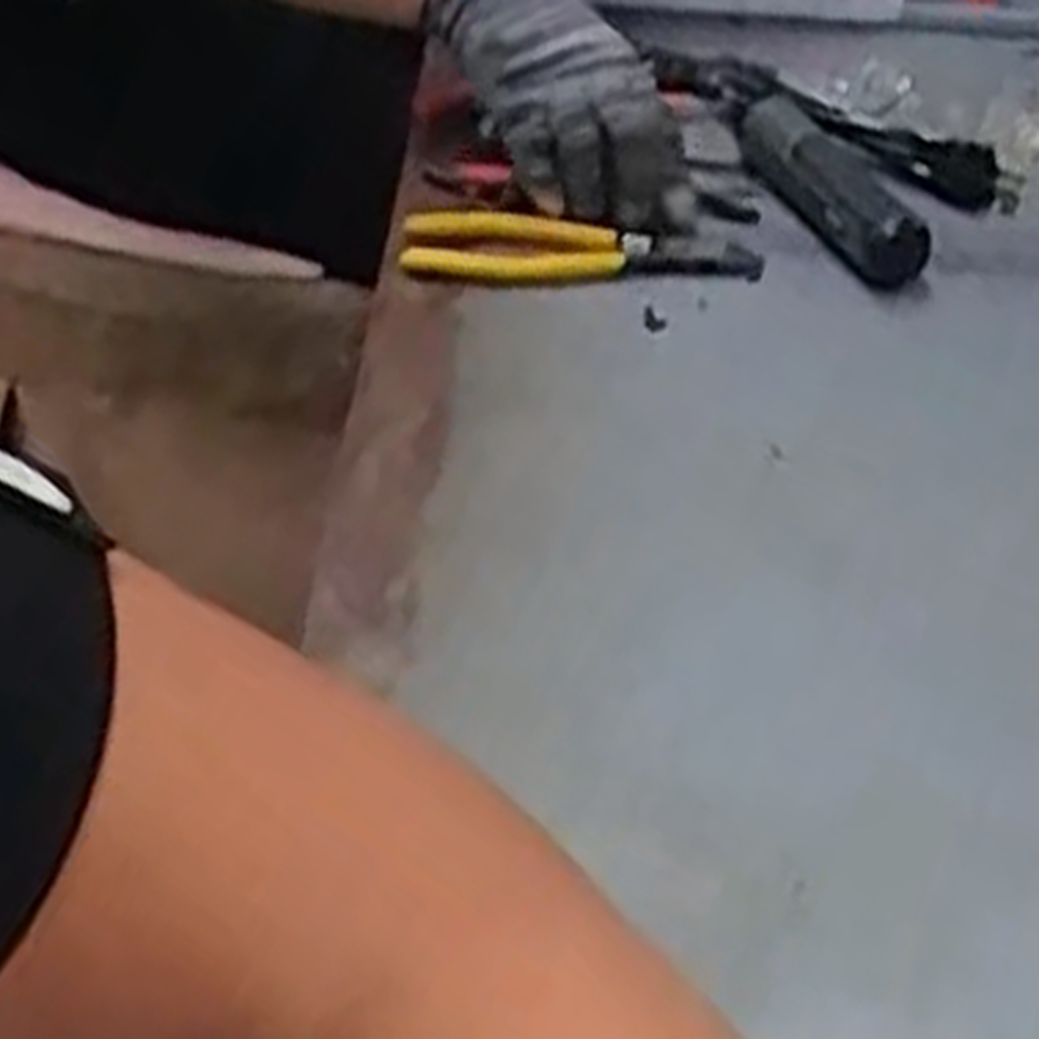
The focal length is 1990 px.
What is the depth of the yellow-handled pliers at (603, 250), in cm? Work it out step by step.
Opposite edges: (396, 257), (761, 257)
Real size parallel to the image plane ~ 17.0 cm
Size in the image = 761 - 396 = 365 px
Depth = focal length * real size / size in the image = 1990 * 17.0 / 365 = 92.7 cm
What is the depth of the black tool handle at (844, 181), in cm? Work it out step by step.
Opposite edges: (744, 108), (919, 276)
Real size parallel to the image plane ~ 12.1 cm
Size in the image = sqrt((919 - 744)**2 + (276 - 108)**2) = 243 px
Depth = focal length * real size / size in the image = 1990 * 12.1 / 243 = 99.1 cm
